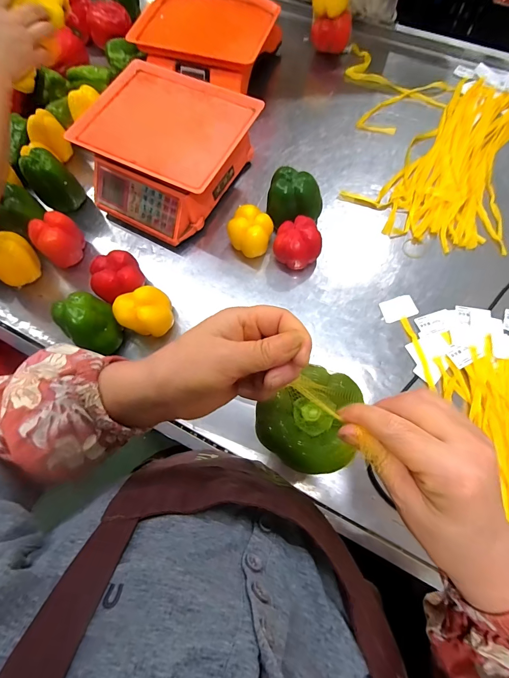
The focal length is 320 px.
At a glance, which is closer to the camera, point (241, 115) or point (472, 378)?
point (472, 378)

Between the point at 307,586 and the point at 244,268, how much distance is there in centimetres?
51.5

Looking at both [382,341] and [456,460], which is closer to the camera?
[456,460]

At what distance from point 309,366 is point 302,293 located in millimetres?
316

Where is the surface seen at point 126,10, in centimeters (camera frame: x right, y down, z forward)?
(-31.5, -81.1, 79.5)

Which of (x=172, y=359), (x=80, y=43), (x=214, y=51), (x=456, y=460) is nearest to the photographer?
(x=456, y=460)

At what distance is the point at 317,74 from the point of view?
0.817 metres

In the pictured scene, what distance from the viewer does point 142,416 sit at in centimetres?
22.4

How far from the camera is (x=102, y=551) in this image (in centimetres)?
18.8

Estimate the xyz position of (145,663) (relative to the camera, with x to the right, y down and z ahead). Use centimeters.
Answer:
(-5.0, 14.9, 14.8)

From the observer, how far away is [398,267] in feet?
2.004

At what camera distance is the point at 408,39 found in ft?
2.668

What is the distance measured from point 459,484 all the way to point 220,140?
620 mm

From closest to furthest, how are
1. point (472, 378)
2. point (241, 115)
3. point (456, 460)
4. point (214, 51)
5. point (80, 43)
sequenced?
1. point (456, 460)
2. point (472, 378)
3. point (241, 115)
4. point (214, 51)
5. point (80, 43)

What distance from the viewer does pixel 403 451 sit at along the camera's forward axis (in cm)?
17.8

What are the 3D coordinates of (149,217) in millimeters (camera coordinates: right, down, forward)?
(-199, -232, 613)

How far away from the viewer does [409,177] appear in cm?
66.6

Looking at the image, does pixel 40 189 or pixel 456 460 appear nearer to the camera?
pixel 456 460

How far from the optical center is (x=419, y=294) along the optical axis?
1.936ft

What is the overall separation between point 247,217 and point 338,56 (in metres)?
0.565

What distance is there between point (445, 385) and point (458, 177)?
436 mm

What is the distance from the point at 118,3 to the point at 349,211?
77.6cm

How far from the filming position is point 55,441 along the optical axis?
0.222 meters
